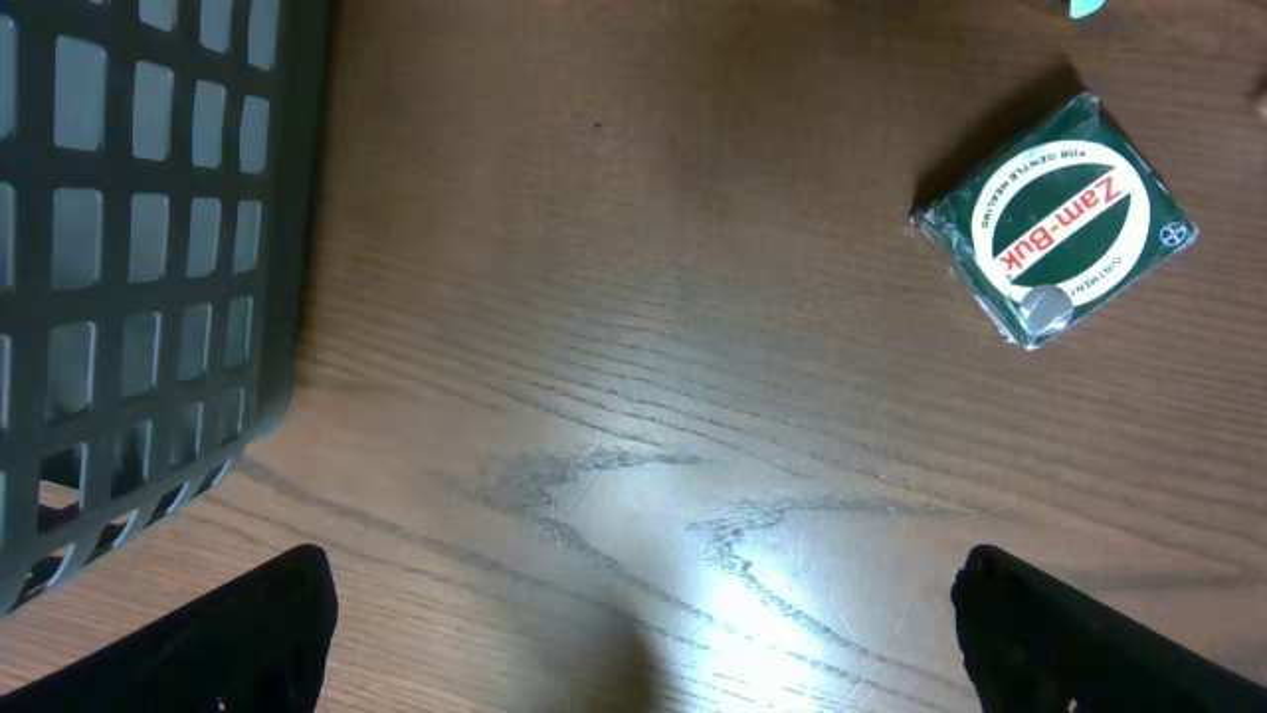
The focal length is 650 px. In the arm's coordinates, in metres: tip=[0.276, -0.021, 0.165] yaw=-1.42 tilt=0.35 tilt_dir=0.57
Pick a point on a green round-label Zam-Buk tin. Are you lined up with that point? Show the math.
Green round-label Zam-Buk tin: at (1062, 220)
Where the gripper would land: (698, 380)
Offset right in the picture ≈ 0.123 m
Offset up in the picture ≈ 0.064 m
Picture right, in the arm's axes = (cos(yaw), sin(yaw)) = (cos(-1.42), sin(-1.42)) = (0.150, -0.989)
Picture up, in the arm's axes = (-sin(yaw), cos(yaw)) = (0.989, 0.150)
Move = offset right × picture right + offset up × picture up = 0.123 × (0.150, -0.989) + 0.064 × (0.989, 0.150) = (0.082, -0.112) m
Goal = tip + move = (0.276, -0.021) + (0.082, -0.112) = (0.358, -0.133) m
Length of the move = √(0.082² + (-0.112)²) = 0.139 m
Lined up (within 0.02 m)? 0.139 ≥ 0.02, so no
